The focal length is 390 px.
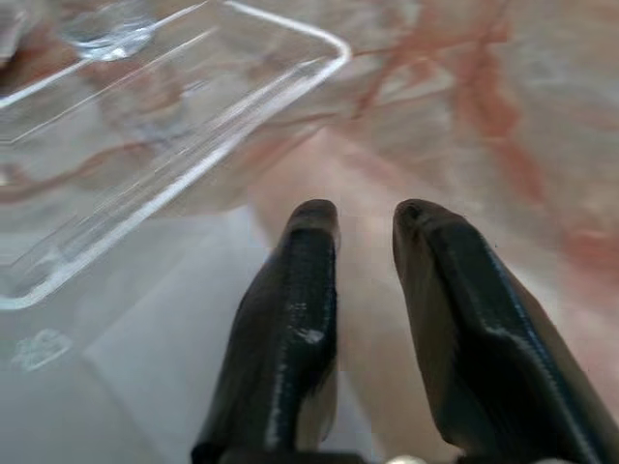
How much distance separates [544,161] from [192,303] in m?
0.137

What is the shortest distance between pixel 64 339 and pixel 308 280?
3.73 inches

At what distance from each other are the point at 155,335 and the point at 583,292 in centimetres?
12.8

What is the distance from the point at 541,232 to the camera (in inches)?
5.06

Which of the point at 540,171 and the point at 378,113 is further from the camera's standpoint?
the point at 378,113

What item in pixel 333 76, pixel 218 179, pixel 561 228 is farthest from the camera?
pixel 333 76

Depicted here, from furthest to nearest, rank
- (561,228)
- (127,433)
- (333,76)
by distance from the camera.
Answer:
1. (333,76)
2. (561,228)
3. (127,433)

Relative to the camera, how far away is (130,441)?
10.0 cm

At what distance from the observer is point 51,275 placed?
0.129m

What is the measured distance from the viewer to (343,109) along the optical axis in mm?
175

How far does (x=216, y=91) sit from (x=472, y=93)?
120mm

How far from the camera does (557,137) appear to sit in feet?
0.506

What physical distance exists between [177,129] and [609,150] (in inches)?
6.95

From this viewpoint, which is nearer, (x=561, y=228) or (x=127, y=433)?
(x=127, y=433)

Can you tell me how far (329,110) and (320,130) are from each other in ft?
0.044

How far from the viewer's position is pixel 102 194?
0.502 ft

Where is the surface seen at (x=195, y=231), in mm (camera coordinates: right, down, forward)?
(-40, 2, 139)

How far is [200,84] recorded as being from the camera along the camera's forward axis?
0.639 feet

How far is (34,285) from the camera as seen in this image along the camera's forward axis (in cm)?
12.6

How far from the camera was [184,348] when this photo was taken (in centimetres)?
11.3

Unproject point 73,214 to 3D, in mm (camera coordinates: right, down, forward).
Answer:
(-89, -5, 147)

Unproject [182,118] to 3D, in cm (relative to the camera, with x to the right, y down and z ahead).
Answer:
(-5.8, -5.0, 17.9)

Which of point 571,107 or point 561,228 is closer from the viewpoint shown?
point 561,228
